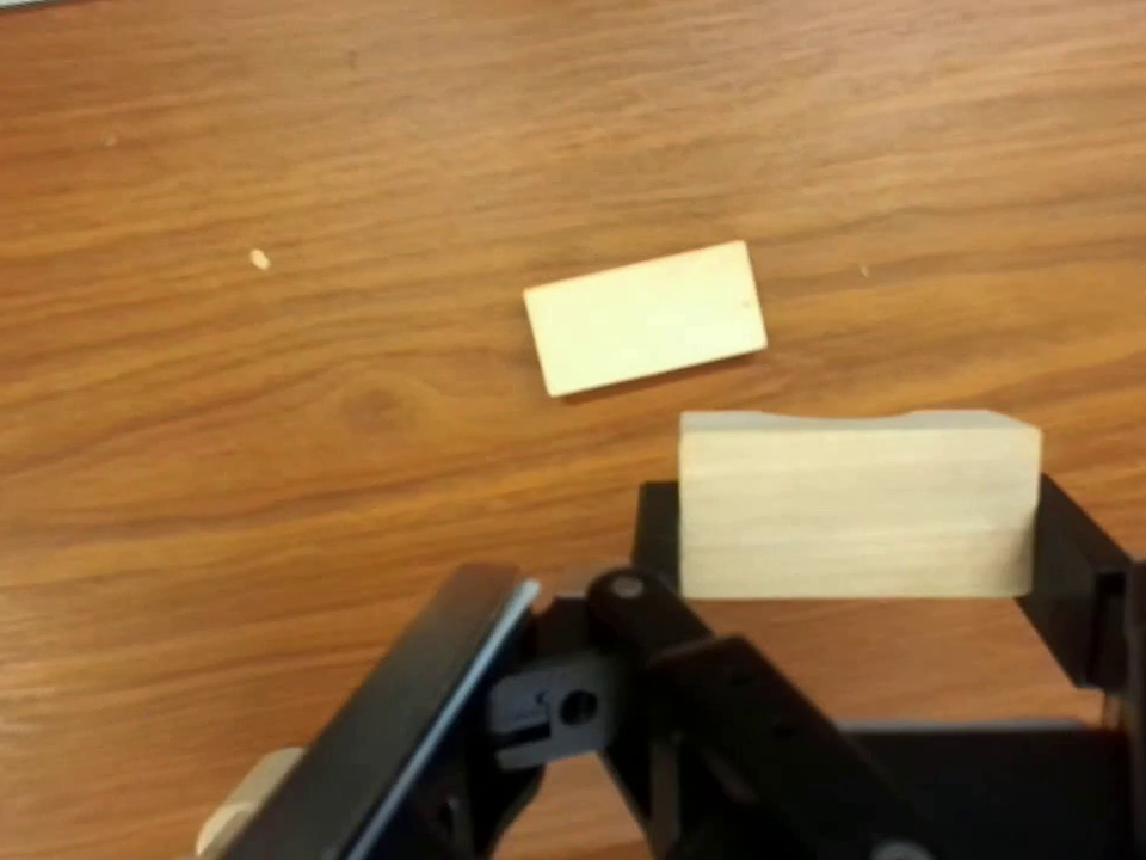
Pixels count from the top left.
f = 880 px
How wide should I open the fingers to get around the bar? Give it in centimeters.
3.0 centimetres.

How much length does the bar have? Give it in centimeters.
6.0 centimetres.

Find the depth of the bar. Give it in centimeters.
23.2 centimetres.

